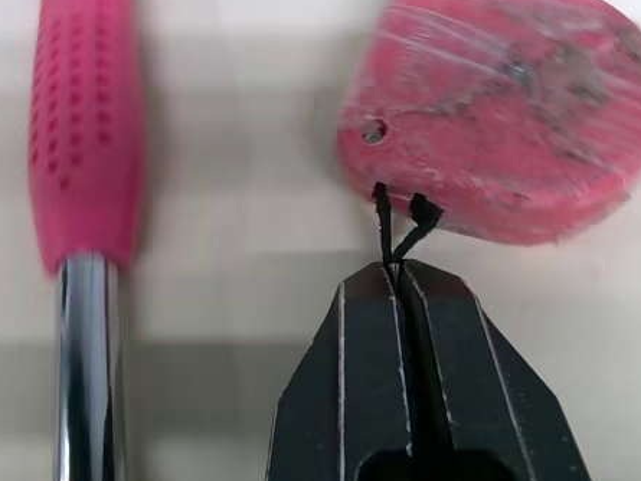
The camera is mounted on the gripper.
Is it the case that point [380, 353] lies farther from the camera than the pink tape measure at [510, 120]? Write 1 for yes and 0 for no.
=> 0
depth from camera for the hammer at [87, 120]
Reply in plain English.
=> Seen from the camera, the hammer at [87, 120] lies at a depth of 10.9cm.
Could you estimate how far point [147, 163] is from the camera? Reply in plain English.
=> In this image, the depth of point [147, 163] is roughly 11.2cm.
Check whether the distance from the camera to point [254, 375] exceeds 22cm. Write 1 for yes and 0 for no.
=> 0
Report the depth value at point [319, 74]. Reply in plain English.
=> The z-distance from the camera to point [319, 74] is 11.9cm.
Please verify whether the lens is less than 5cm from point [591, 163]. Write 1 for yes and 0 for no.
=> 0
